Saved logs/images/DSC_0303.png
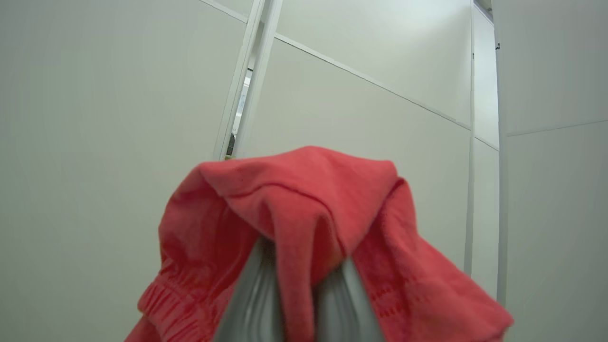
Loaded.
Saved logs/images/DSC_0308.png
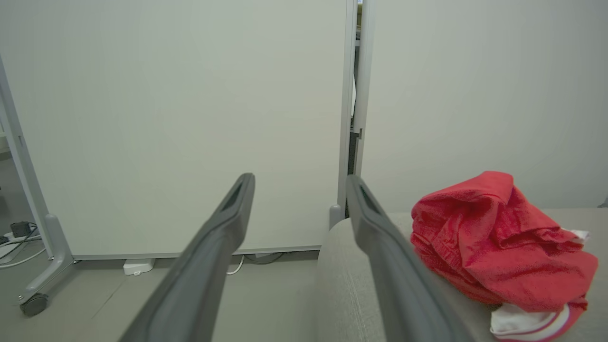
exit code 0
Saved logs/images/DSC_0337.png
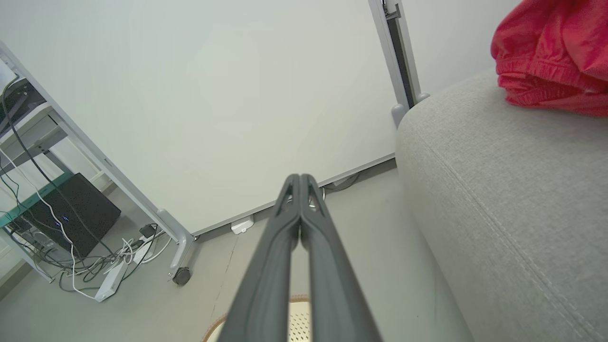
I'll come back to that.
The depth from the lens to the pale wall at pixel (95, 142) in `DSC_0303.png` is 47 cm.
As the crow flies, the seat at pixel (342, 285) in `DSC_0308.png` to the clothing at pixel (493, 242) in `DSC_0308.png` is 21 cm.
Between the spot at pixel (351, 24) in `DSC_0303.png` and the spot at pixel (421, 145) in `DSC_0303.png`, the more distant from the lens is the spot at pixel (421, 145) in `DSC_0303.png`.
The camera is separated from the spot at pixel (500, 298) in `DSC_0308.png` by 23 cm.
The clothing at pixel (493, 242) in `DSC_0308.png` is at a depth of 24 cm.
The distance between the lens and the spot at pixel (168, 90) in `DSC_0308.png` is 64 cm.
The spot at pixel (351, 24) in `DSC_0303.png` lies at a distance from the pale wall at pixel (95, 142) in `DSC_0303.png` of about 80 cm.
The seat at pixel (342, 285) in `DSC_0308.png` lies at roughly 36 cm from the camera.
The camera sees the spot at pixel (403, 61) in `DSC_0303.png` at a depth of 88 cm.
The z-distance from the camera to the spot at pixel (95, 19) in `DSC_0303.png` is 48 cm.
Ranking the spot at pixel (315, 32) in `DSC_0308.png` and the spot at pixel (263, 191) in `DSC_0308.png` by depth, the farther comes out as the spot at pixel (263, 191) in `DSC_0308.png`.
